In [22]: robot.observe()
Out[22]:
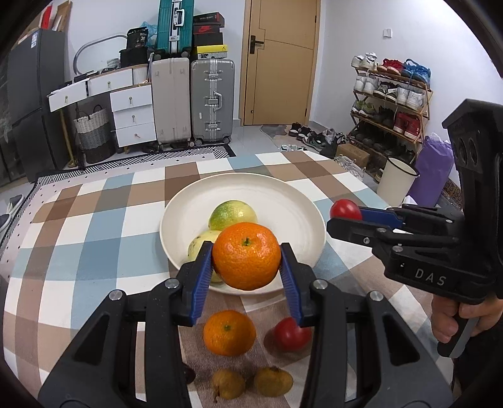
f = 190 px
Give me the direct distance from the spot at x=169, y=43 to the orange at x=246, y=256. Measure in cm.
160.2
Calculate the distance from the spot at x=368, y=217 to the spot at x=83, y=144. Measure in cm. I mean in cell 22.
186.0
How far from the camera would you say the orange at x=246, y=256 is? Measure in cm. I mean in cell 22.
9.7
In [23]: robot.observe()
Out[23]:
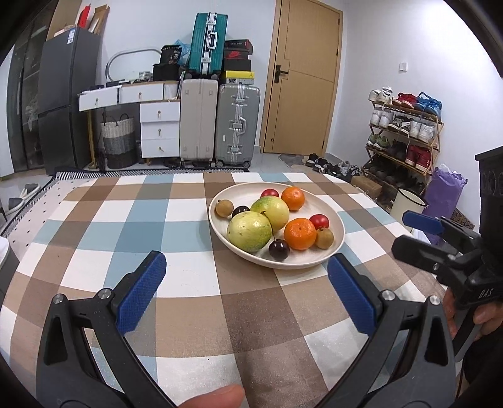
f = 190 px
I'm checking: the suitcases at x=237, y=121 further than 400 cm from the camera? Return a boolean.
false
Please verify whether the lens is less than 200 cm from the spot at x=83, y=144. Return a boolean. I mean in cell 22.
true
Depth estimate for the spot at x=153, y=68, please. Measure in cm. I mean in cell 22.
106.5
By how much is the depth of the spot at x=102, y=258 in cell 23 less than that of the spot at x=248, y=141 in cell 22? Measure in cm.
151.7
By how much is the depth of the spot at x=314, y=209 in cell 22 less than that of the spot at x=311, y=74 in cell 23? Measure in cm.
162.2
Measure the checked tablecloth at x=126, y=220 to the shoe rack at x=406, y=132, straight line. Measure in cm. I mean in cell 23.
162.6
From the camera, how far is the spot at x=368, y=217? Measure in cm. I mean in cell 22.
15.0
